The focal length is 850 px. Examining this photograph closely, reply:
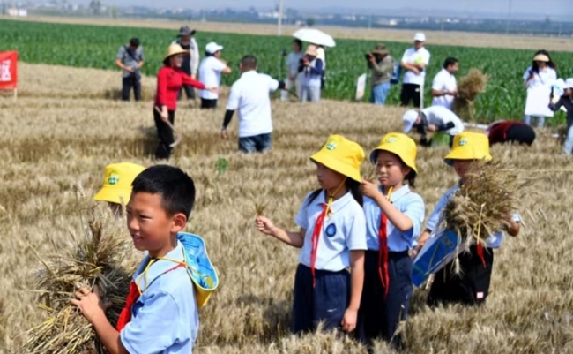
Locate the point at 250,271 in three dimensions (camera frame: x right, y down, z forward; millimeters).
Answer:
(-298, 788, 7082)

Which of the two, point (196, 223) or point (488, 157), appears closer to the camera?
point (488, 157)

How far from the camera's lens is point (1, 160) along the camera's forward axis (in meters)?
12.4

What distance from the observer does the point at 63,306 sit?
3.49 metres

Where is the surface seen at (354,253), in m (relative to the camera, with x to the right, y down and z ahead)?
(0.40, 0.45, 4.94)

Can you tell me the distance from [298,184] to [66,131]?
5158 millimetres

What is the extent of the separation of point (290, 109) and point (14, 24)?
2373 inches

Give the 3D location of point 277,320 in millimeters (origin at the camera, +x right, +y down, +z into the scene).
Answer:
(-67, 1038, 6160)

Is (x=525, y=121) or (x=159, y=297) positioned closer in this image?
(x=159, y=297)

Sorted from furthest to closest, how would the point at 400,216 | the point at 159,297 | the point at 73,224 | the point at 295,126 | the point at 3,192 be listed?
the point at 295,126 → the point at 3,192 → the point at 73,224 → the point at 400,216 → the point at 159,297

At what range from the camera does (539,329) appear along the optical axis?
18.6ft

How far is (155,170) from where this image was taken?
3.46 m

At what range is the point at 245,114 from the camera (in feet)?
40.0

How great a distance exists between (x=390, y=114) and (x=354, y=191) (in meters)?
13.9

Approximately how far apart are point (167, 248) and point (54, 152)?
10.2 metres

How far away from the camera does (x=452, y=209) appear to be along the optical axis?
5.46 metres

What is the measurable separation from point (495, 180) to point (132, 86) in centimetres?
1777

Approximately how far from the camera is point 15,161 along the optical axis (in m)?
12.6

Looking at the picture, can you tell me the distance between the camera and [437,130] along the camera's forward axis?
14.1 meters

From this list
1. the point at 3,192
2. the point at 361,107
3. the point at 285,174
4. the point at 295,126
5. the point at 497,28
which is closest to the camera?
the point at 3,192

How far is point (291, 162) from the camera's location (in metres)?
13.0

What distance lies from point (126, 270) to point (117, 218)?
0.53 metres

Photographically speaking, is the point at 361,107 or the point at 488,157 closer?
the point at 488,157
